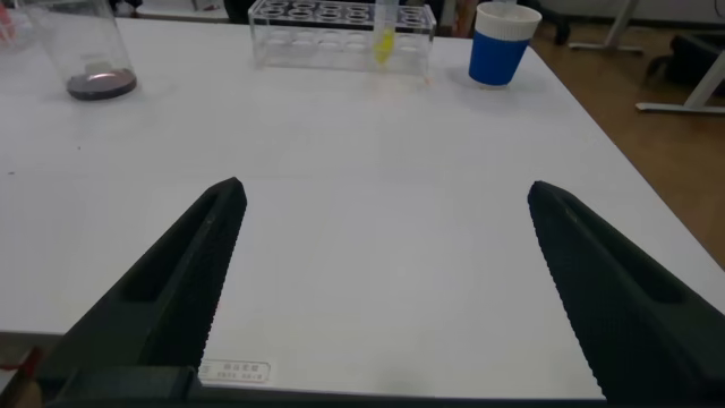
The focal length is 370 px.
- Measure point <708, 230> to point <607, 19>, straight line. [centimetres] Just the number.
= 263
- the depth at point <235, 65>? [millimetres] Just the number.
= 510
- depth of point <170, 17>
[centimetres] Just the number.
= 191
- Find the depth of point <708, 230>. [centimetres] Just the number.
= 135
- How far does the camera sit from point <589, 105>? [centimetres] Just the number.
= 204
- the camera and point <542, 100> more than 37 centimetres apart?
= Yes
